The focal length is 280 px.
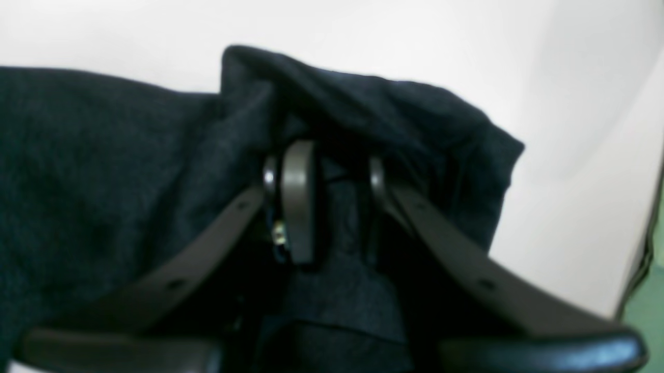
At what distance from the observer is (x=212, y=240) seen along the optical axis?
7.3 cm

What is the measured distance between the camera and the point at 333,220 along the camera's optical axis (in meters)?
0.117

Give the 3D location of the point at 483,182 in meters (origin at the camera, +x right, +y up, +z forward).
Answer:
(0.065, 0.002, 0.122)

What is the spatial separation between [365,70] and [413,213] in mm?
70

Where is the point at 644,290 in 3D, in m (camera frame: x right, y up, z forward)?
(0.254, -0.085, 0.227)

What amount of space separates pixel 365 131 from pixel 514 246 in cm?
12.6

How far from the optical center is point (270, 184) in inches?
3.73

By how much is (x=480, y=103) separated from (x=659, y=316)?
11.00 inches

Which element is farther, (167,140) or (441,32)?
(441,32)

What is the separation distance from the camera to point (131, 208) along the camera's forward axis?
0.322 ft

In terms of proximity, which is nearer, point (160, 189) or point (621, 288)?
point (160, 189)

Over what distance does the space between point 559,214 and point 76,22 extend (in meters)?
0.252

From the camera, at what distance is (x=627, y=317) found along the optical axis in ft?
0.737

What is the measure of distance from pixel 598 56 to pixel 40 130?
26.3cm

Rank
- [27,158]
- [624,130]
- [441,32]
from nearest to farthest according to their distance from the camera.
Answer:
[27,158]
[441,32]
[624,130]

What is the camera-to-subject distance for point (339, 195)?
0.116m

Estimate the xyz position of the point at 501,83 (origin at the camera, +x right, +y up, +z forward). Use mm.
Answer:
(86, 53, 145)

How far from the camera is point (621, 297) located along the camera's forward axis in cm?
21.7

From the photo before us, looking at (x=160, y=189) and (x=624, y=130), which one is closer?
(x=160, y=189)

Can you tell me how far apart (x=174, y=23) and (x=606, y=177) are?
256mm

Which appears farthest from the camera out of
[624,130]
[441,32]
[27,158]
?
[624,130]

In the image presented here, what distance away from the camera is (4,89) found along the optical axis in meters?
0.087

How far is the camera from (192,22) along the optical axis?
10.1cm
